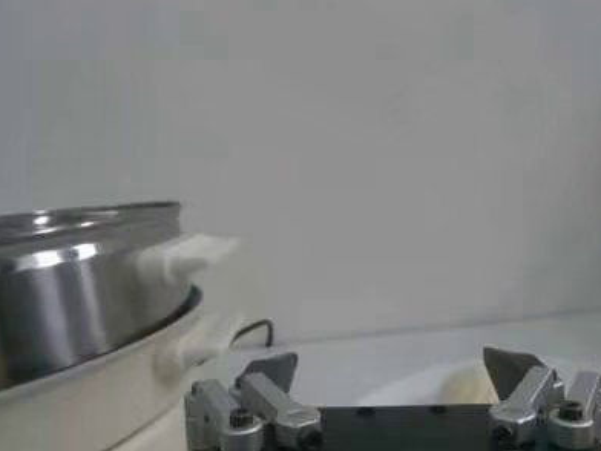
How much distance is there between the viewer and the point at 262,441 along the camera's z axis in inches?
5.78

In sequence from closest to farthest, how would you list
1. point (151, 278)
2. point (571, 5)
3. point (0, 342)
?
1. point (0, 342)
2. point (151, 278)
3. point (571, 5)

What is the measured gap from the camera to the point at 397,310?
2.224ft

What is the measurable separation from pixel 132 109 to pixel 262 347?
34.7 cm

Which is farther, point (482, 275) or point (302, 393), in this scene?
point (482, 275)

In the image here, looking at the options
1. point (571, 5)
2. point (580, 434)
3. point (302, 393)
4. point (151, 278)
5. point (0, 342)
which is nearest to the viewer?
point (580, 434)

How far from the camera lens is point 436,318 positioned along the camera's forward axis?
67.3 centimetres

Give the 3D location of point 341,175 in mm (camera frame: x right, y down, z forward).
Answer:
(55, -64, 665)

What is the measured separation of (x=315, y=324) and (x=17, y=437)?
0.47 meters

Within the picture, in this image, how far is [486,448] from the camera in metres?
0.13

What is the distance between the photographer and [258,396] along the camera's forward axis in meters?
0.17

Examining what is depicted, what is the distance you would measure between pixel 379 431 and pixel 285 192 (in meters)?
0.54

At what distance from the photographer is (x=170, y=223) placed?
0.34 meters

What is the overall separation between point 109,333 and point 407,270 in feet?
1.51

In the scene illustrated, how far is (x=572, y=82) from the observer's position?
0.63 meters

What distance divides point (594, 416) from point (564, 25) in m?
0.63

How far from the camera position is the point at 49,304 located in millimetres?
261

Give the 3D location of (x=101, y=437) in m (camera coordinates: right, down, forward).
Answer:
(-0.103, 0.112, 0.276)

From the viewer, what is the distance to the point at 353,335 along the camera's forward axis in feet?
2.25

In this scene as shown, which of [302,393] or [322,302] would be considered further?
[322,302]

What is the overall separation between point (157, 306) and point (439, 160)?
456 mm

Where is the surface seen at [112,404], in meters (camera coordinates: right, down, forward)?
(-0.098, 0.094, 0.279)

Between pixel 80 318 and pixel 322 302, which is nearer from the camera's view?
pixel 80 318
